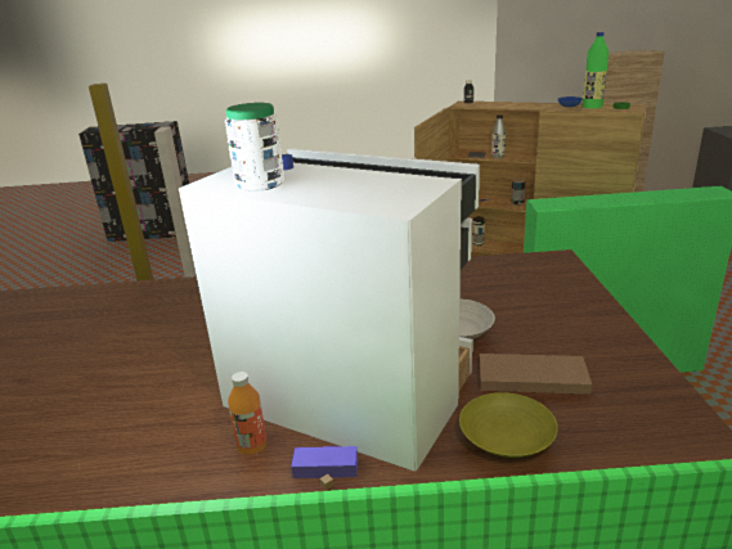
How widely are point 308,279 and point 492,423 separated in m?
0.49

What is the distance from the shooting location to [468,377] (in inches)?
54.20

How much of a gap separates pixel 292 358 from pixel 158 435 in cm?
35.3

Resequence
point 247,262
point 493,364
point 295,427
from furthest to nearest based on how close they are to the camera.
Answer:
point 493,364 > point 295,427 > point 247,262

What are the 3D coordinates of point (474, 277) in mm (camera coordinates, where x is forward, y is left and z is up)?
(1828, -325, -8)

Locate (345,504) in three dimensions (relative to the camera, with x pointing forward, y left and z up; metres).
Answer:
(0.821, 0.028, -0.312)

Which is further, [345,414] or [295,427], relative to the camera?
[295,427]

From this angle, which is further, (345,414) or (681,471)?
(345,414)

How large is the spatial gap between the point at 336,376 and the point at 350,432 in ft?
0.42

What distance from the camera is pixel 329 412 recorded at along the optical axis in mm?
1171

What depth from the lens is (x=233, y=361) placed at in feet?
4.10

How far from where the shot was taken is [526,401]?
1242 millimetres

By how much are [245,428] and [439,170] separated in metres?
0.63

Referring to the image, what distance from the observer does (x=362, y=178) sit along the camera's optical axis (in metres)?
1.12

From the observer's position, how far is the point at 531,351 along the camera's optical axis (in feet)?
4.77

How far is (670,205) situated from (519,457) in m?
1.50

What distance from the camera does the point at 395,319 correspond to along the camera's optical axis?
3.272ft

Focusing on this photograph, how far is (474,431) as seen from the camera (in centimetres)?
119.8

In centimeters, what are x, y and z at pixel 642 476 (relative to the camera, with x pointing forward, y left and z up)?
(82.7, -37.7, -27.6)

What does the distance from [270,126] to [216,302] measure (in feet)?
1.22

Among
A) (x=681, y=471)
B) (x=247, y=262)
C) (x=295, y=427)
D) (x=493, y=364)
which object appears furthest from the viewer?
(x=493, y=364)

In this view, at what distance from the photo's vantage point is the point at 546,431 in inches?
46.35
